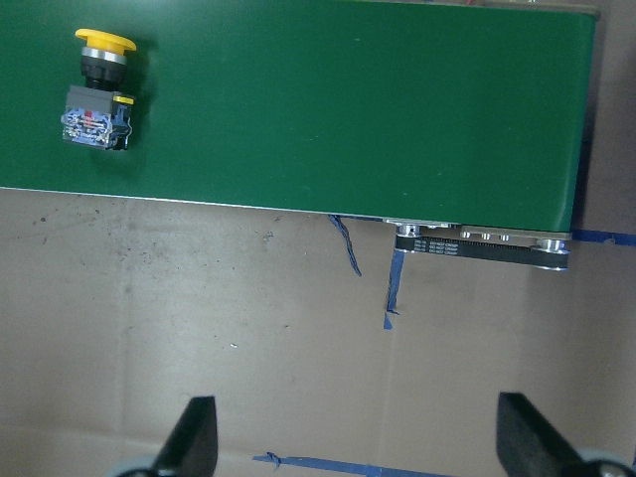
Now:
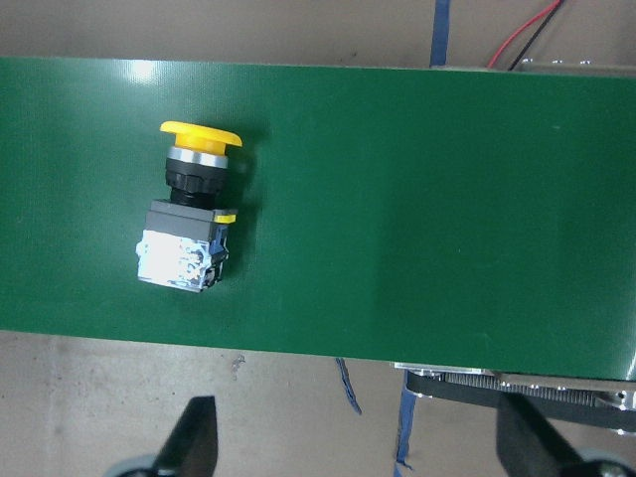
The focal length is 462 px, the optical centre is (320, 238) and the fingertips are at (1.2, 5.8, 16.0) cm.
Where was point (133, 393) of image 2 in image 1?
[187, 260]
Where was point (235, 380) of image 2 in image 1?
[265, 250]
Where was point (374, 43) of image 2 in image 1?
out of view
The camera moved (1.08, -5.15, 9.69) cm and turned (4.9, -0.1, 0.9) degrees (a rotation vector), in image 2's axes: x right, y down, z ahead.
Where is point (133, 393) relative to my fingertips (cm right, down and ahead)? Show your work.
In image 1: (187, 260)
Lens distortion: small
Corrected for the turn = (187, 260) rotated by (-4.9, 0.1, -0.9) degrees = (187, 302)
Shift in y = 302 - 393 = -91 px
Pixels from centre = 302 - 238 = 64 px
Depth = (focal length * move down - pixels from centre * move ahead) / shift = (462 * (-5.15) - 64 * 9.69) / (-91) = (-2379.3 - 620.16) / (-91) = -2999.46 / (-91) = 33.0 cm
Right of the camera = (x - centre x) * depth / focal length = (133 - 320) * 33.0 / 462 = -13.4 cm
Down from the camera = (y - centre y) * depth / focal length = (393 - 238) * 33.0 / 462 = 11.1 cm
Offset = (right, down, depth) - fingertips = (-13.4, 11.1, 33.0) - (1.2, 5.8, 16.0) = (-14.6, 5.3, 17.0) cm
Between the fingers? no
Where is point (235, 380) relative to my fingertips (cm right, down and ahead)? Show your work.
In image 1: (265, 250)
Lens distortion: small
Corrected for the turn = (265, 250) rotated by (-4.9, 0.1, -0.9) degrees = (266, 291)
Shift in y = 291 - 380 = -89 px
Pixels from centre = 291 - 238 = 53 px
Depth = (focal length * move down - pixels from centre * move ahead) / shift = (462 * (-5.15) - 53 * 9.69) / (-89) = (-2379.3 - 513.57) / (-89) = -2892.87 / (-89) = 32.5 cm
Right of the camera = (x - centre x) * depth / focal length = (235 - 320) * 32.5 / 462 = -6.0 cm
Down from the camera = (y - centre y) * depth / focal length = (380 - 238) * 32.5 / 462 = 10.0 cm
Offset = (right, down, depth) - fingertips = (-6.0, 10.0, 32.5) - (1.2, 5.8, 16.0) = (-7.2, 4.2, 16.5) cm
Between the fingers? no
